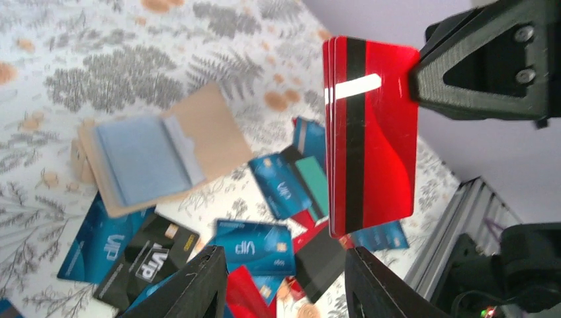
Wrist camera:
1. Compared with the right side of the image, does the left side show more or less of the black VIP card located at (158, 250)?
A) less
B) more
B
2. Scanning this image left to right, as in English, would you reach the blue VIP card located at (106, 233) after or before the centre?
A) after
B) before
B
